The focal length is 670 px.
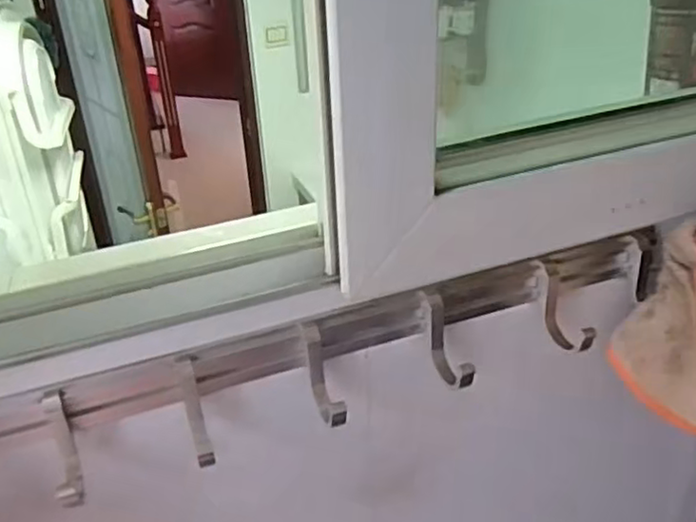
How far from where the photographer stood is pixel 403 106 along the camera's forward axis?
0.341 metres

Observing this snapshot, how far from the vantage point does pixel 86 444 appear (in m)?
0.380

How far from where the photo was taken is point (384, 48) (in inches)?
12.67

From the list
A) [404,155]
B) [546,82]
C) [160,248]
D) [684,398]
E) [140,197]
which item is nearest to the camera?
[404,155]

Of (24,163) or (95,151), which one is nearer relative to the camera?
(24,163)

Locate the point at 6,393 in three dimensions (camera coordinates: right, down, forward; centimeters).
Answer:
(-18.6, 7.2, 35.4)

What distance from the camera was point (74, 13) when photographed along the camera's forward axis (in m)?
2.009

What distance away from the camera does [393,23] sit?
31.8 centimetres

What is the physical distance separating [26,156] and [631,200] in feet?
4.693

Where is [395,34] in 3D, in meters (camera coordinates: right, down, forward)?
(0.022, -0.110, 0.321)

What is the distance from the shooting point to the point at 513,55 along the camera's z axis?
2514mm

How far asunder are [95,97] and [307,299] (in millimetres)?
1928

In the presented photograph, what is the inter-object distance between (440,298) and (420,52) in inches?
6.05

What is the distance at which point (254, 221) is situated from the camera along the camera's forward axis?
545 mm

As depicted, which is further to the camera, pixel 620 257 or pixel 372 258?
pixel 620 257

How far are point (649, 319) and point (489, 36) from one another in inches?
94.89

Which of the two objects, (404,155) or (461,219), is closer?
(404,155)

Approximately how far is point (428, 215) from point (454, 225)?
2.0cm

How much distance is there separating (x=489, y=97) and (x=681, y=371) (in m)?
2.415

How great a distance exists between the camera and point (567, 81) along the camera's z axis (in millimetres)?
2331

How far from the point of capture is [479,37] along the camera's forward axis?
2.675 metres

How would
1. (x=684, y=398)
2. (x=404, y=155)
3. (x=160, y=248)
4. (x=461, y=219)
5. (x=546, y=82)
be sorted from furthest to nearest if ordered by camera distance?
(x=546, y=82), (x=160, y=248), (x=684, y=398), (x=461, y=219), (x=404, y=155)

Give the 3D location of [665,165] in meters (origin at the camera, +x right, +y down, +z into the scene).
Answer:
(0.199, -0.061, 0.439)
